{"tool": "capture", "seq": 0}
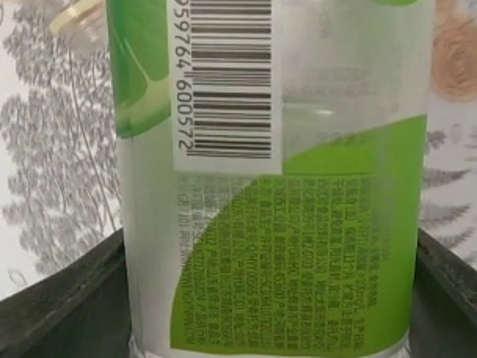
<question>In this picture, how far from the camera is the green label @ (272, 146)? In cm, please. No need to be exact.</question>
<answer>It's about 9cm away.</answer>
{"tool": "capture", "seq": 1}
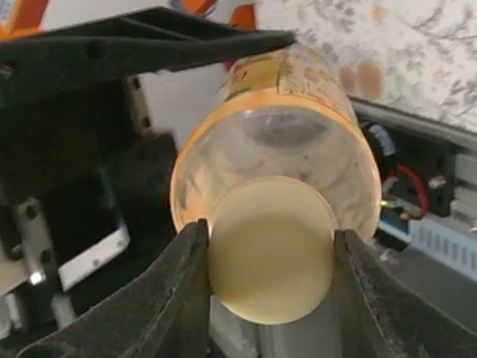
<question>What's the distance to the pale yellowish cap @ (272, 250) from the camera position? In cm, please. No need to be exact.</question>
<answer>Looks like 14cm.</answer>
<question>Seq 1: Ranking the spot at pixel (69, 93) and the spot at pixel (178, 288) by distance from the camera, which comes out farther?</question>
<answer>Probably the spot at pixel (69, 93).</answer>
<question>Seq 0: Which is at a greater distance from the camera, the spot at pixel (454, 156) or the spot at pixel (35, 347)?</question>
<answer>The more distant is the spot at pixel (454, 156).</answer>
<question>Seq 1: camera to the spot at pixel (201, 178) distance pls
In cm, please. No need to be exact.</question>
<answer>Approximately 18cm.</answer>
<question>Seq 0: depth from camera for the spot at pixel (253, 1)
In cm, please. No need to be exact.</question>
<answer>9cm.</answer>
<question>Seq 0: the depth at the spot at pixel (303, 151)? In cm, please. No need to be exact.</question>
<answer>Estimated at 9cm.</answer>
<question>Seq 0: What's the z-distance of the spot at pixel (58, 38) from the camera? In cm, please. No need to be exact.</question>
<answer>It's about 28cm away.</answer>
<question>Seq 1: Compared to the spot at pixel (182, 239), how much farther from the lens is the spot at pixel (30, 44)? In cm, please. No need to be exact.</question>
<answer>Estimated 9cm.</answer>
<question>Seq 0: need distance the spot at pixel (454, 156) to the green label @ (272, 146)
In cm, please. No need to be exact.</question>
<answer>~24cm</answer>
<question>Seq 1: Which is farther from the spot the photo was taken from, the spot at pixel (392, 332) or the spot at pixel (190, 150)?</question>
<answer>The spot at pixel (190, 150) lies farther out.</answer>
